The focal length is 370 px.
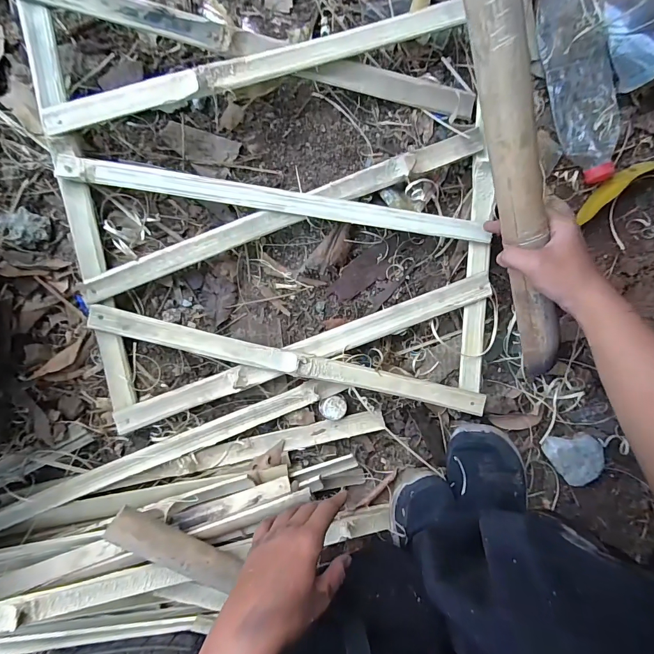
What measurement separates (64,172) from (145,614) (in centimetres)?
55.7

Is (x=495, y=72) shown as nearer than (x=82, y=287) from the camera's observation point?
Yes

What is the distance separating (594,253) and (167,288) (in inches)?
22.04

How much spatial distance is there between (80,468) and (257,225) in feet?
1.264

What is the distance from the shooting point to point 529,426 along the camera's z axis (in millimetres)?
495

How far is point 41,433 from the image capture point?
0.474 meters

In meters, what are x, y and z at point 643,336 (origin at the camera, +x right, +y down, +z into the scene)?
(0.266, 0.008, 0.290)

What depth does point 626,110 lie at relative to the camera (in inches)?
17.20

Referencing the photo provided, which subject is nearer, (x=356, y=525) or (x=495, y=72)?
(x=495, y=72)

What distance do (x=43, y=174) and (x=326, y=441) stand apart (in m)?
0.477

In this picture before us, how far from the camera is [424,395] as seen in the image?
47.1 cm

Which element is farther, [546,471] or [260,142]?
[546,471]

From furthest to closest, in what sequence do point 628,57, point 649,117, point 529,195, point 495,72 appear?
1. point 649,117
2. point 628,57
3. point 529,195
4. point 495,72

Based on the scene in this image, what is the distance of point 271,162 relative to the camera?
1.550 feet

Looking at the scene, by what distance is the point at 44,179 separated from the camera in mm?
461

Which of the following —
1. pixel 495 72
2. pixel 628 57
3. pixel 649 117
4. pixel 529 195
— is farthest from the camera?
pixel 649 117

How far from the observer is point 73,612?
1.425 ft

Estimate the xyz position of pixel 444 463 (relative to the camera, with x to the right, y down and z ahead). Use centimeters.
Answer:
(16.9, 19.5, 50.8)

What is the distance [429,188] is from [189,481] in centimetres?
49.7

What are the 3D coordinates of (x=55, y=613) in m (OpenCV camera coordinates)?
(-0.297, 0.317, 0.425)

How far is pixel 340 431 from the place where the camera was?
51.6 centimetres

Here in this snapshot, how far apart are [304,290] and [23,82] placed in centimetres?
39.8

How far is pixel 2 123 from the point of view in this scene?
447mm
